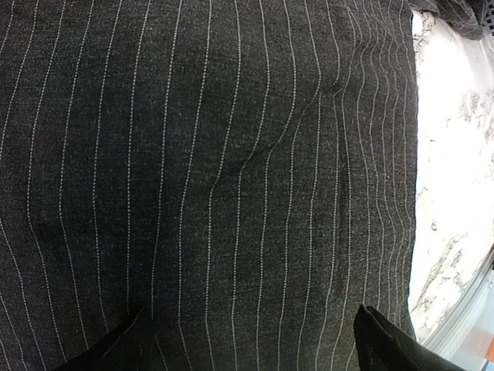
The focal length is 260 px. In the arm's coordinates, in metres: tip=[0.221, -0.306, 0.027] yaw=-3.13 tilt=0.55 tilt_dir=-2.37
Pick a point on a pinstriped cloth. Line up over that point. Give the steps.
Pinstriped cloth: pixel (208, 158)
Where the gripper would land: (241, 310)
Error right in the image: about -0.012 m
Error up in the image: about 0.065 m
Image right, in the arm's axes = (cos(yaw), sin(yaw)) = (cos(-3.13), sin(-3.13)) = (-1.000, -0.012)
Image up, in the arm's axes = (-sin(yaw), cos(yaw)) = (0.012, -1.000)
Move = error right * image right + error up * image up = -0.012 * (-1.000, -0.012) + 0.065 * (0.012, -1.000) = (0.013, -0.065) m
New position = tip + move = (0.221, -0.306) + (0.013, -0.065) = (0.234, -0.371) m
Length of the move = sqrt(0.013^2 + (-0.065)^2) = 0.066 m
Lined up before the move (within 0.02 m)? 0.066 >= 0.02, so no
